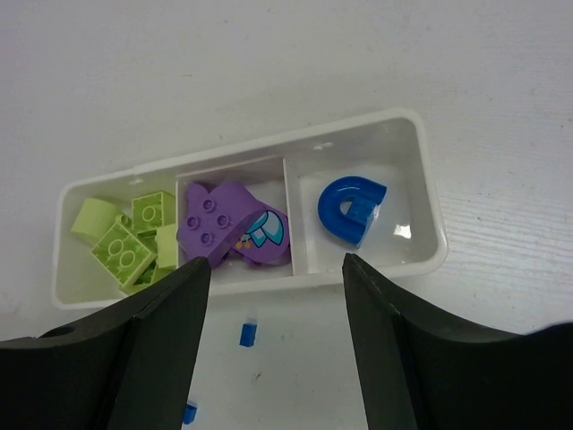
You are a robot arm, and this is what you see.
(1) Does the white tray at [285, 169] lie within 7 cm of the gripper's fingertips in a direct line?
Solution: Nope
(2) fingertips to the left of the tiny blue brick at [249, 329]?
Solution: Nope
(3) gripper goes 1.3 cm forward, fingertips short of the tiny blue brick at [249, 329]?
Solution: Yep
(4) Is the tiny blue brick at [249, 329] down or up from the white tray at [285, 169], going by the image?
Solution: Down
